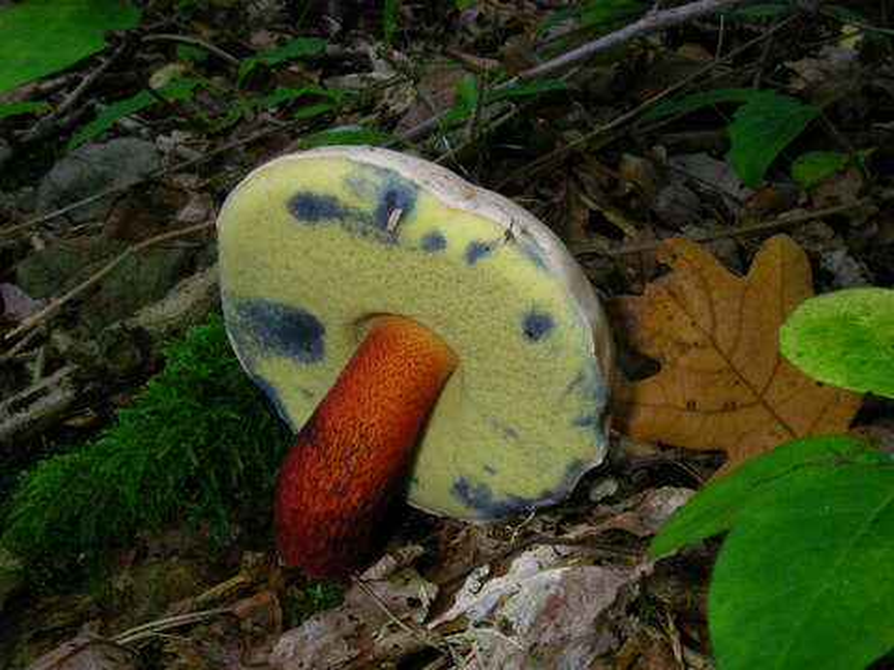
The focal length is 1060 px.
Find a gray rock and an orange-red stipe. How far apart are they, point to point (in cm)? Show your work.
Gray rock: pixel (112, 287), depth ≈ 37.0 cm
Orange-red stipe: pixel (358, 449), depth ≈ 27.5 cm
Difference in the image plane ≈ 10.4 cm
Depth difference = 37.0 - 27.5 = 9.5 cm
Straight-line distance = √(difference in the image plane² + depth difference²) = √(10.4² + 9.5²) = 14.1 cm
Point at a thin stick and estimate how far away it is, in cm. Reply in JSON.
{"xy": [736, 229], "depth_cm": 34.7}
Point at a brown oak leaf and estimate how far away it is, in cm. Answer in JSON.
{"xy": [723, 356], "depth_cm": 28.6}
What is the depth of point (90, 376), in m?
0.328
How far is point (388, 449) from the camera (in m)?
0.278
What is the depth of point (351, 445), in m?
0.274
